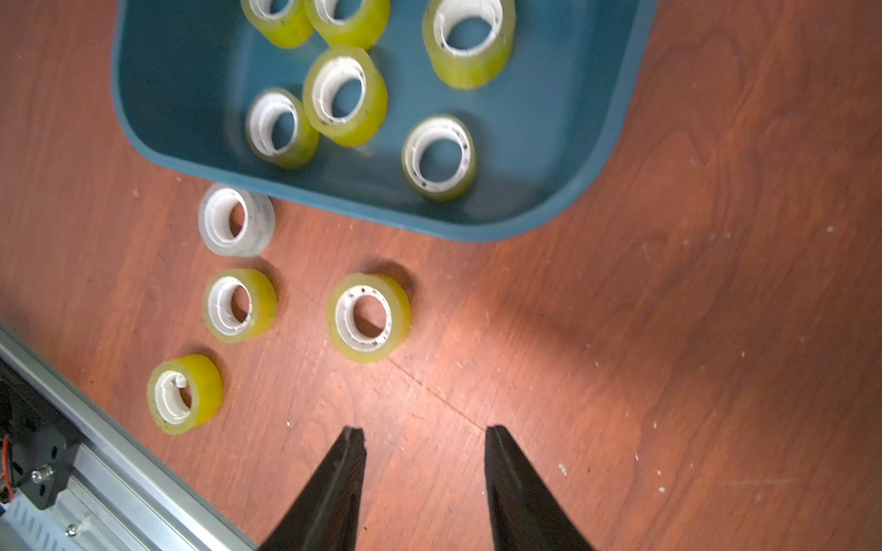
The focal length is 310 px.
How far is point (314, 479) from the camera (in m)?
0.07
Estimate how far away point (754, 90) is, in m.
0.15
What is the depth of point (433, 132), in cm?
17.0
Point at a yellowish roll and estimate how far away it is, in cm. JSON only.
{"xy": [191, 372], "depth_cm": 21.2}
